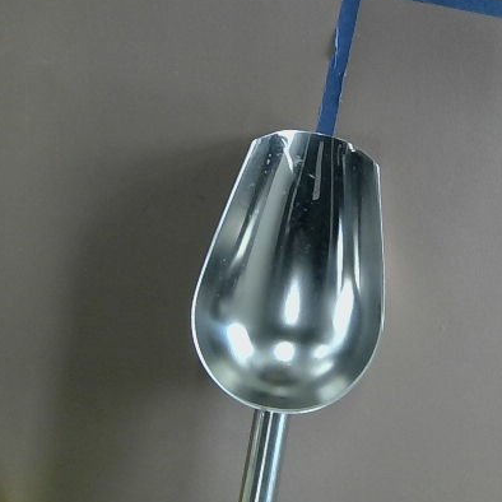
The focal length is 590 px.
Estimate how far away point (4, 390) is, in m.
0.343
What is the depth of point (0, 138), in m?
0.337
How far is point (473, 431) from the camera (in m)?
0.349
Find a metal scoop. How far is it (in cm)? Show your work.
Location: (288, 301)
Edges: (193, 321), (382, 321)
Span in the image = 382 − 193 = 189 px
Real span ≈ 9.9 cm
Depth = focal length × real span ÷ span in the image = 590 × 9.9 ÷ 189 = 30.9 cm
